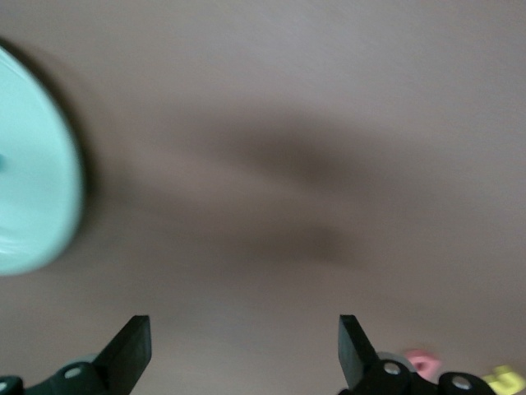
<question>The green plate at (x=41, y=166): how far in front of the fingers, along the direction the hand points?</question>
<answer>0.093 meters</answer>
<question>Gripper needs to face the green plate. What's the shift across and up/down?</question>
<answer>0.168 meters left; 0.082 meters up</answer>
